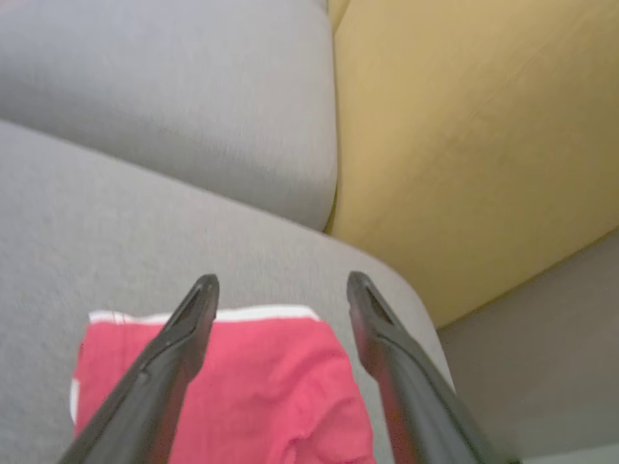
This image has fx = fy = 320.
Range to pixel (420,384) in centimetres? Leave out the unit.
6.8
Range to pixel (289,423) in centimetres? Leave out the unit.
17.0
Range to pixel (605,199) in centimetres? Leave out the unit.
41.2
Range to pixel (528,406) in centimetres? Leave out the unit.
48.0
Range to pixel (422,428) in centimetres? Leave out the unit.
6.0
